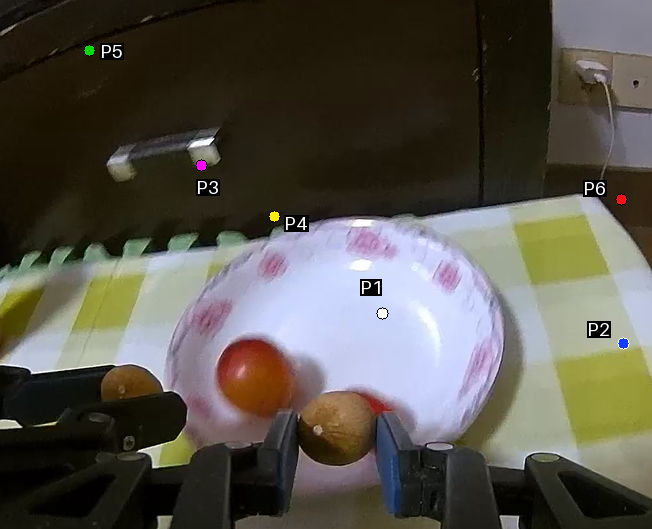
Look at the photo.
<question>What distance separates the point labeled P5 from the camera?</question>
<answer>30.5 cm</answer>
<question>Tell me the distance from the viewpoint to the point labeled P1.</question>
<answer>29.3 cm</answer>
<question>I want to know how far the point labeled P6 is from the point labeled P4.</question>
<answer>65.9 cm</answer>
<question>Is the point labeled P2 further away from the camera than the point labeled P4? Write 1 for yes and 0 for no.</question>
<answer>0</answer>
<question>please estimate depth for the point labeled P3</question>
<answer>36.2 cm</answer>
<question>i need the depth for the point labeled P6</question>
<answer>73.5 cm</answer>
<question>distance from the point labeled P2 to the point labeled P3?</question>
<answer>31.6 cm</answer>
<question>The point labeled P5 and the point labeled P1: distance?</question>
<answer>28.1 cm</answer>
